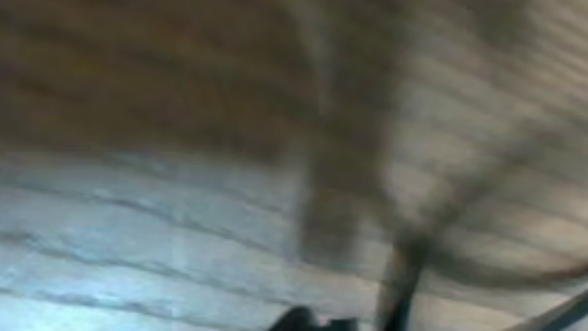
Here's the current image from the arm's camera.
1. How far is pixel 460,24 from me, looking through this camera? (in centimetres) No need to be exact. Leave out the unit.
12
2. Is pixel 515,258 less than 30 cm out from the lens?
yes
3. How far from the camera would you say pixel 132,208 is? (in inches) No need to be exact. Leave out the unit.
5
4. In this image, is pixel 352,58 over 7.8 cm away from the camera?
yes
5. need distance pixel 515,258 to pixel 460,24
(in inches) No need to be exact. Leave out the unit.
2
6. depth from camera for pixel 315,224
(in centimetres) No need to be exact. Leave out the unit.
13
